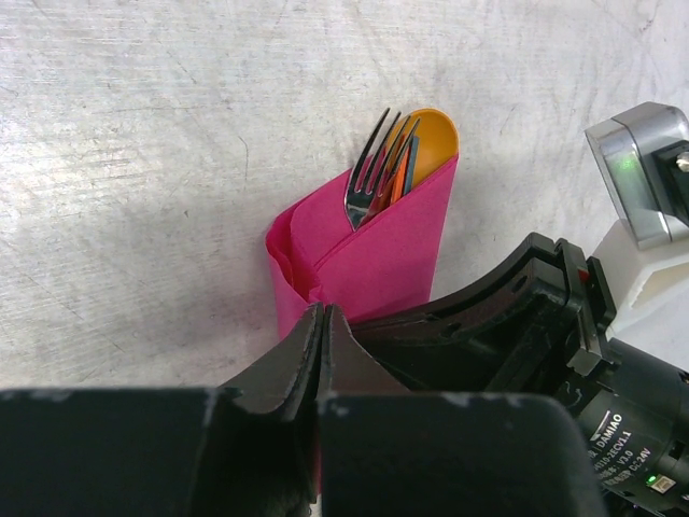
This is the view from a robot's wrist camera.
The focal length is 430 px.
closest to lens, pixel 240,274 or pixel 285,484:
pixel 285,484
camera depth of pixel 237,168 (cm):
20
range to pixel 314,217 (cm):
22
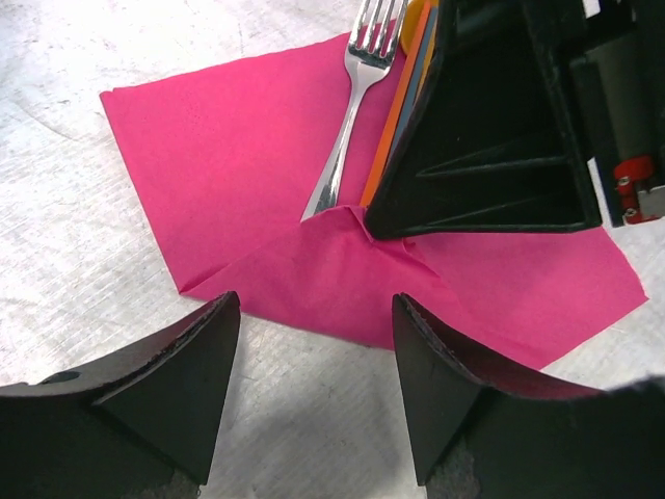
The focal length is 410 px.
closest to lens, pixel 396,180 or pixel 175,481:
pixel 175,481
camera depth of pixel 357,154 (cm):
20
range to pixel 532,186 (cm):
12
